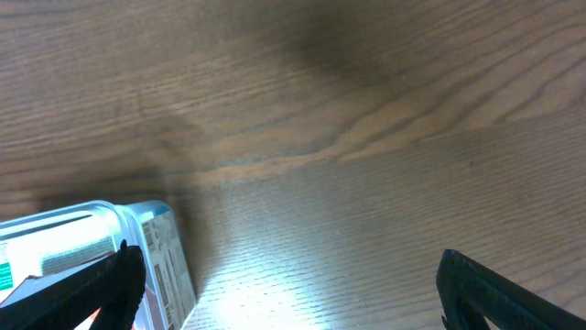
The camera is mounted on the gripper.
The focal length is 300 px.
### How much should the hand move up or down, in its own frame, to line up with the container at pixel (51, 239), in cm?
7.1cm down.

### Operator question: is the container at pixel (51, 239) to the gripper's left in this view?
yes

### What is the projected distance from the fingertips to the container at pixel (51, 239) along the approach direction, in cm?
10.2cm forward.

